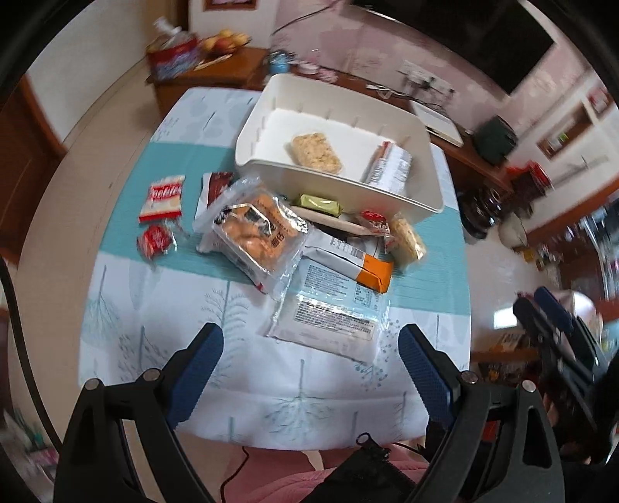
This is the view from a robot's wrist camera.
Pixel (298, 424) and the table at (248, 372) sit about 4 inches from each other.
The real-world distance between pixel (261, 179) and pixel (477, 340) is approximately 61 inches.
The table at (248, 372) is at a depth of 11 inches.
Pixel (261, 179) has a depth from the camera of 12 inches.
